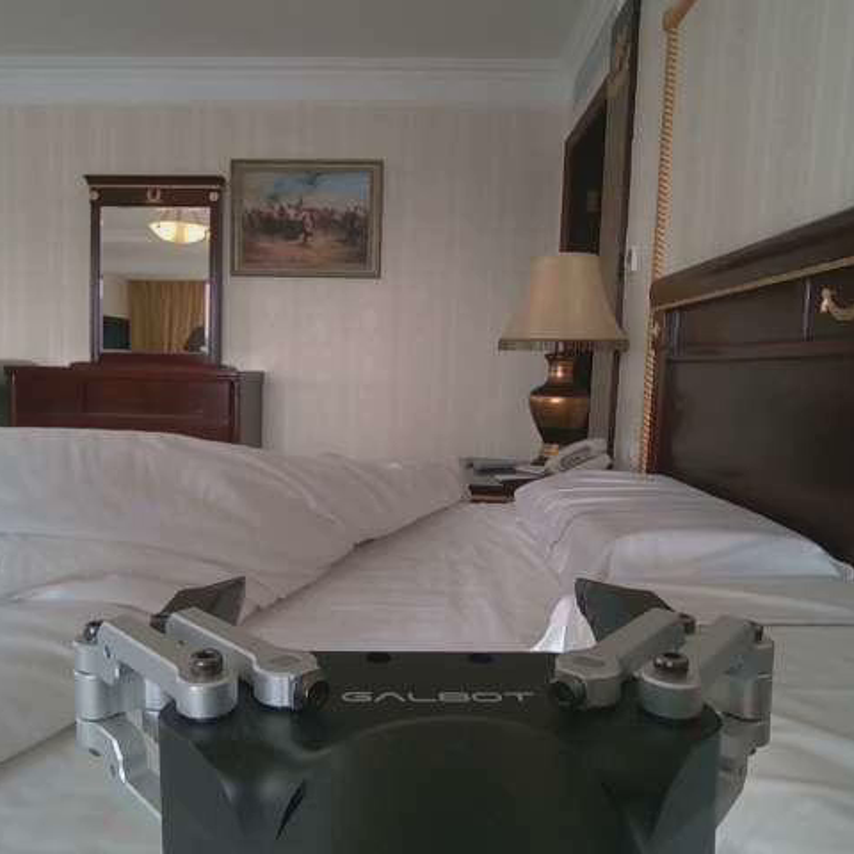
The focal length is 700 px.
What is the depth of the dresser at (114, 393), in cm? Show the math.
Real size: about 120.0 cm
Opposite edges: (10, 385), (260, 406)
Size in the image = sqrt((260 - 10)^2 + (406 - 385)^2) = 251 px
Distance from the camera = focal length * real size / size in the image = 700 * 120.0 / 251 = 334.7 cm
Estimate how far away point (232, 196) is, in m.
3.66
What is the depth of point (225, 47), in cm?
344.3
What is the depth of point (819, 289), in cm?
113.2
